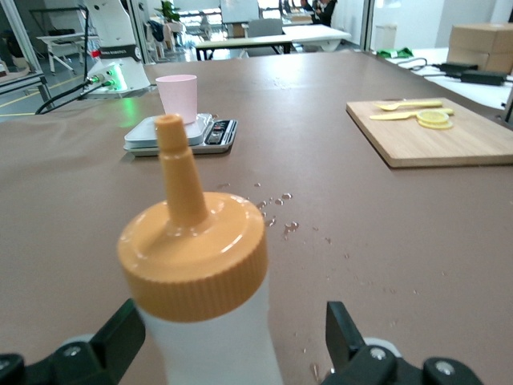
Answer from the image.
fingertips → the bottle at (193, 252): 83 mm
